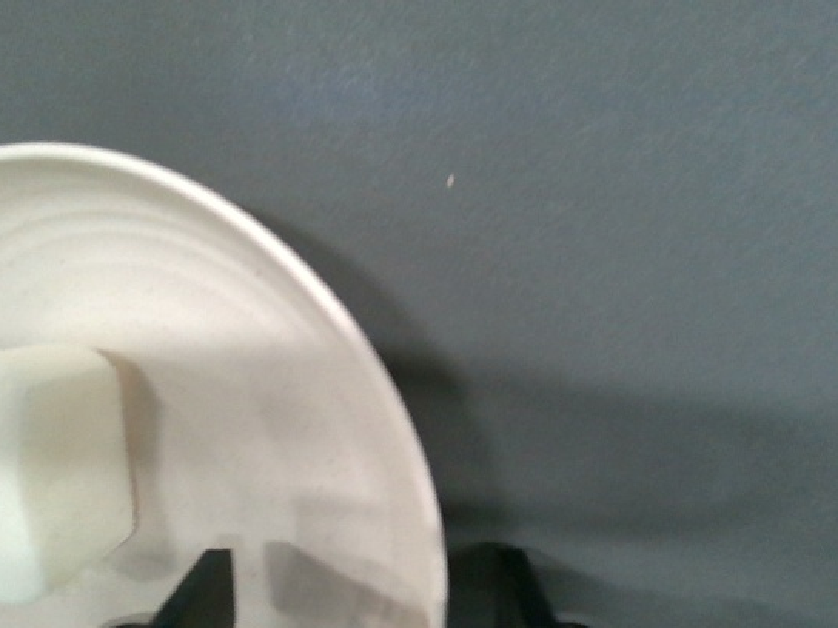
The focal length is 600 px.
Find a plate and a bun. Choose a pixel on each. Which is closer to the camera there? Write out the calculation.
Plate: pixel (250, 387), depth: about 15.8 cm
Bun: pixel (25, 464), depth: about 13.7 cm
Compare the depths: 13.7 < 15.8
Answer: bun
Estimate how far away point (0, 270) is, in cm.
16.6
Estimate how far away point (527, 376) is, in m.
0.147
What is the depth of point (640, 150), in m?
0.131
